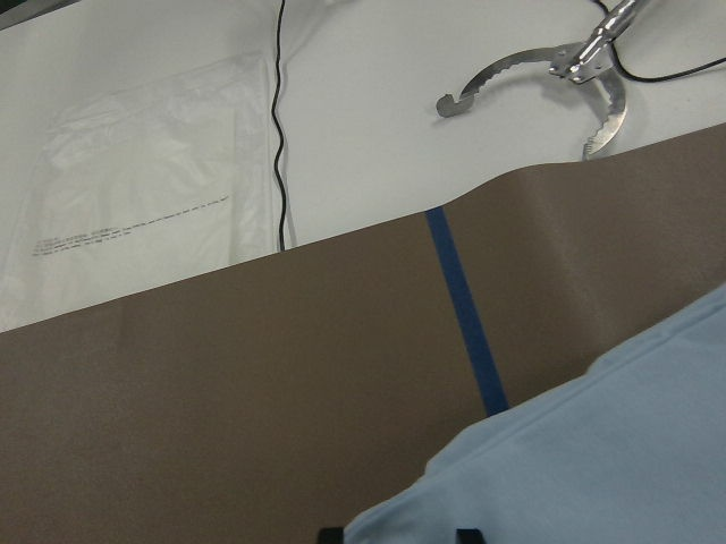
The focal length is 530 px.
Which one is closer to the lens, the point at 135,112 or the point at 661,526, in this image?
The point at 661,526.
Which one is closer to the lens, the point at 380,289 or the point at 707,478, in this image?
The point at 707,478.
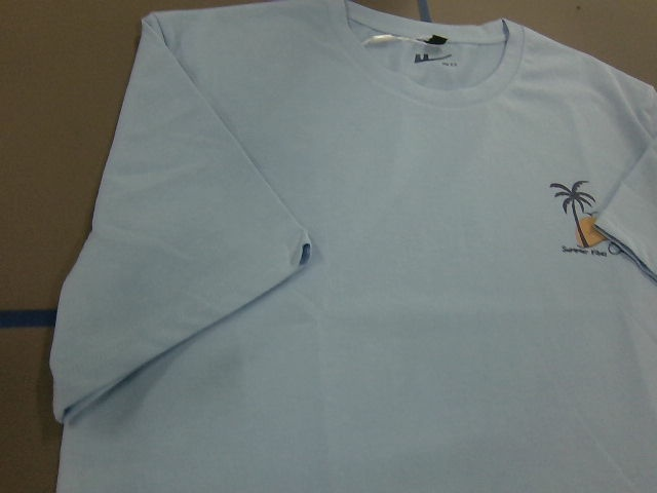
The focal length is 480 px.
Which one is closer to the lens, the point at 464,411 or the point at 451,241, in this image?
The point at 464,411.
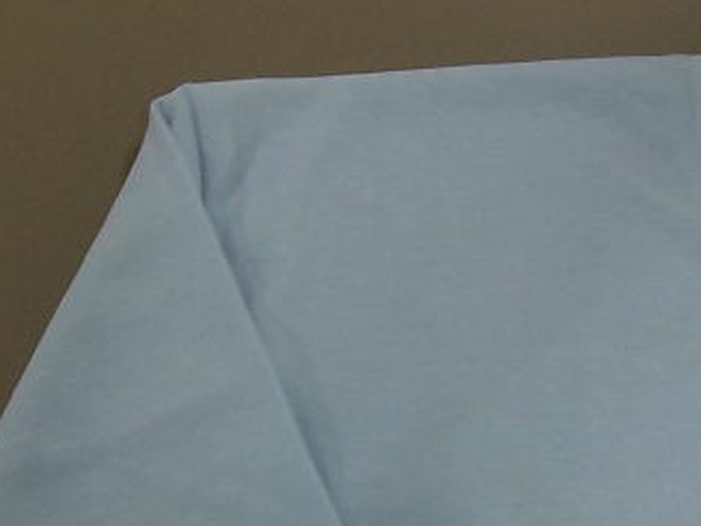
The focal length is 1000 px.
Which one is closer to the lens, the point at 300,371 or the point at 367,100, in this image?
The point at 300,371.
